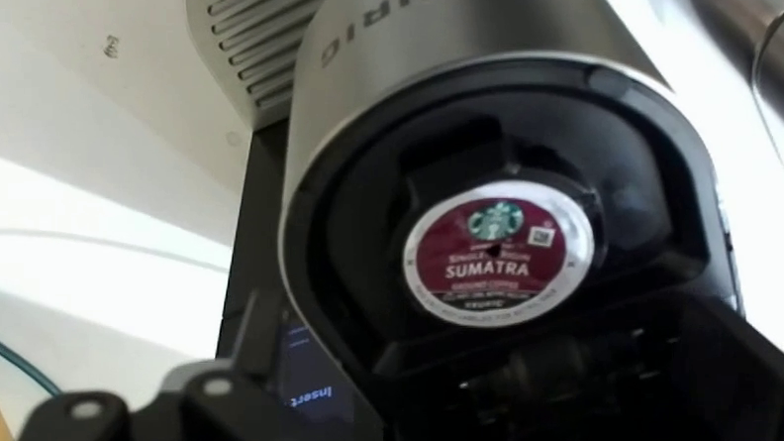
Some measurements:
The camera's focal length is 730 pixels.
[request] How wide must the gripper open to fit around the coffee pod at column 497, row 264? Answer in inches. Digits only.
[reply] 2.0
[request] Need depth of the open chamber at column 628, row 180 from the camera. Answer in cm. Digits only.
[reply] 19.4
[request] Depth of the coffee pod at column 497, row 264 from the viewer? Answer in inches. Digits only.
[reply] 7.9
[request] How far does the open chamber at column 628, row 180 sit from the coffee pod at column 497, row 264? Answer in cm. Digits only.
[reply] 4.1
